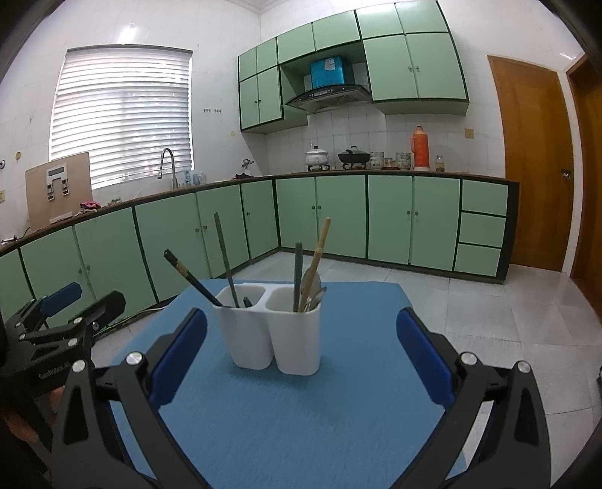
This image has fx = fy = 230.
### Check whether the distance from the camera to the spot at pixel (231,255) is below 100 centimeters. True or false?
false

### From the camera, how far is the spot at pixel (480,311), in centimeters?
Depth: 106.4 centimeters.

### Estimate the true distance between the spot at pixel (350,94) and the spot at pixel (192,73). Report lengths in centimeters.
The distance is about 163.8 centimeters.

